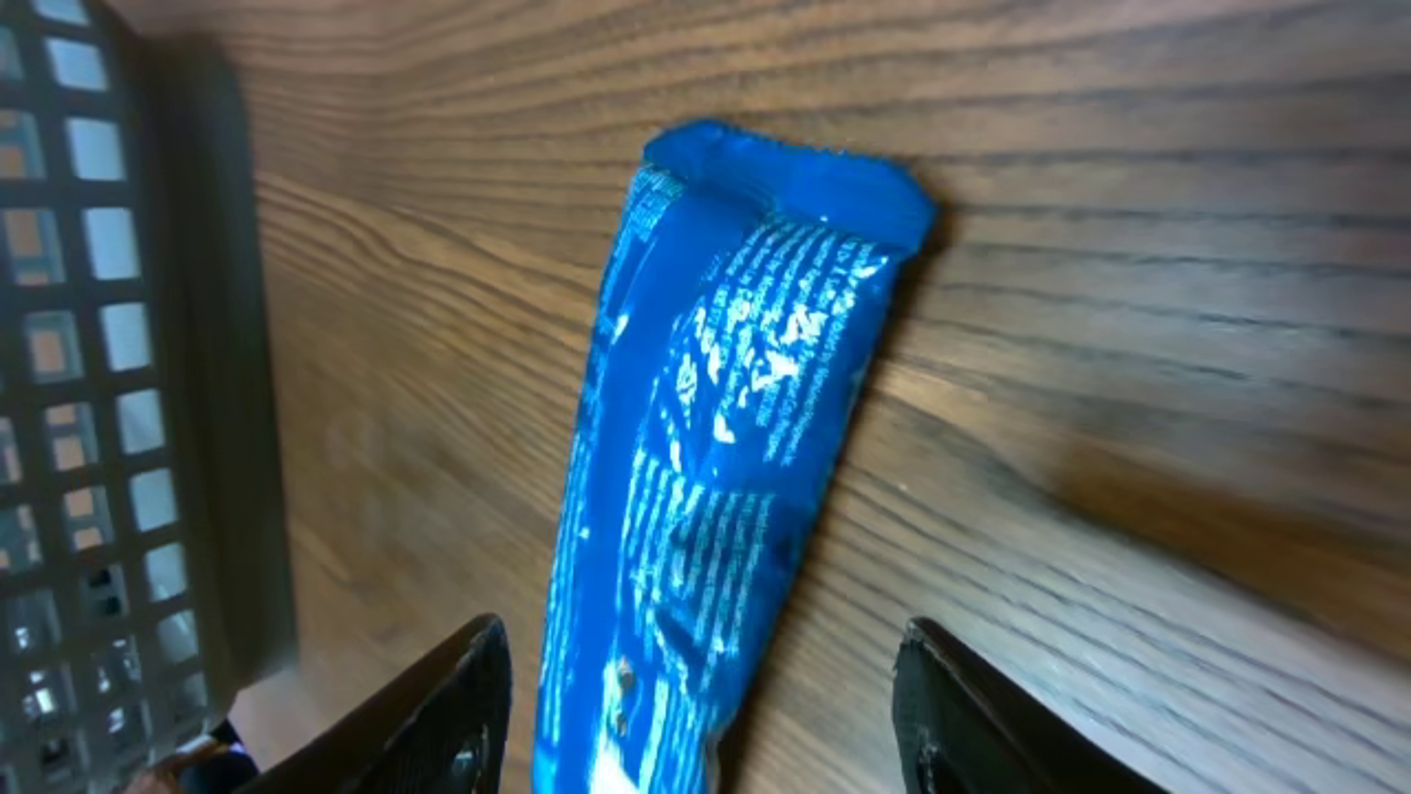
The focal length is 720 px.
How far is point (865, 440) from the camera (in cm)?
13.1
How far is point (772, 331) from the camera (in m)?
0.110
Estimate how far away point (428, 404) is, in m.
0.236
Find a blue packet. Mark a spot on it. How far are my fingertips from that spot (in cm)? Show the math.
Where the fingertips would meet: pixel (697, 656), depth ≈ 9.5 cm
Blue packet: pixel (772, 232), depth ≈ 11.2 cm
Forward = object depth - fingertip depth = 11.2 - 9.5 = 1.7 cm
Right of the fingertips ≈ 1.2 cm
Down from the fingertips ≈ -6.0 cm
Total distance = √(forward² + right² + down²) = √(1.7² + 1.2² + (-6.0)²) = 6.4 cm
